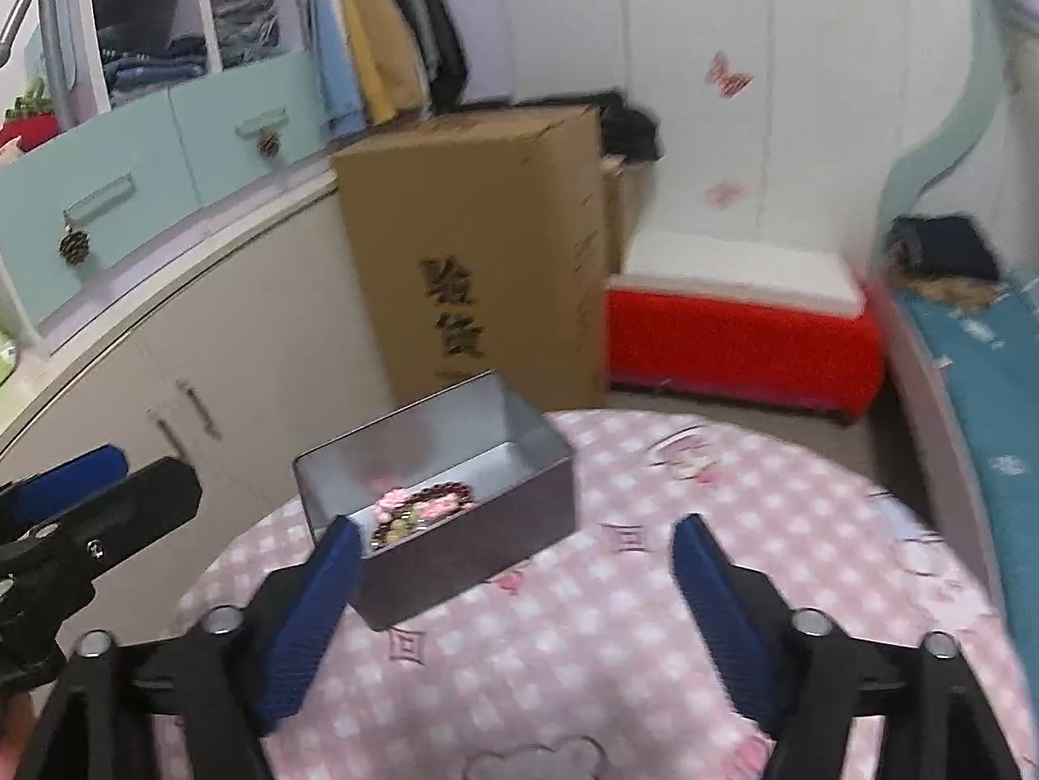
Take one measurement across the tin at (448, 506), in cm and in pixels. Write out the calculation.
True size ≈ 11.7 cm
Endpoints: (403, 408), (484, 582)
Size in pixels = √((484 - 403)² + (582 - 408)²) = 192 px
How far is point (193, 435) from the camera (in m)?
0.673
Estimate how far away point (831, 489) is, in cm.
28.8
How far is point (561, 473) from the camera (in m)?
0.259
